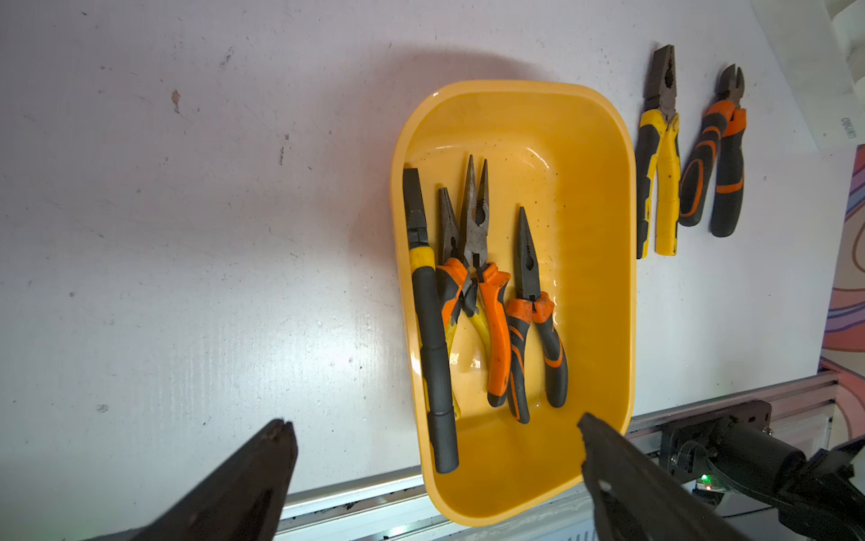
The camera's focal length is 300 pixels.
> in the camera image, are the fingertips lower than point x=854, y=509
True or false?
False.
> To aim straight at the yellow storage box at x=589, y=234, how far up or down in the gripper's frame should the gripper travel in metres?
Up: 0.004 m.
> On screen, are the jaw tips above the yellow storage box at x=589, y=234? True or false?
False.
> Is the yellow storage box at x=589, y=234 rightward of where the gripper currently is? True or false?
True.
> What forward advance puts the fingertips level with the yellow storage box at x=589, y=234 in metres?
0.156 m.
